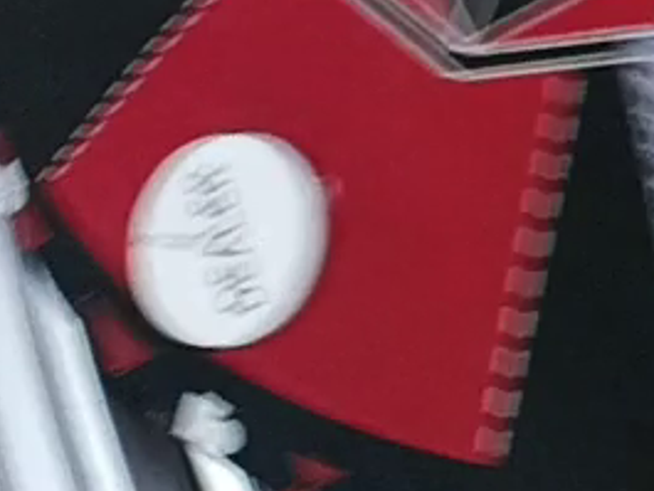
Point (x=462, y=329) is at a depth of 6.2 inches.
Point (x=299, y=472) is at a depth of 6.7 inches.
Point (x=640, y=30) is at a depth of 6.0 inches.
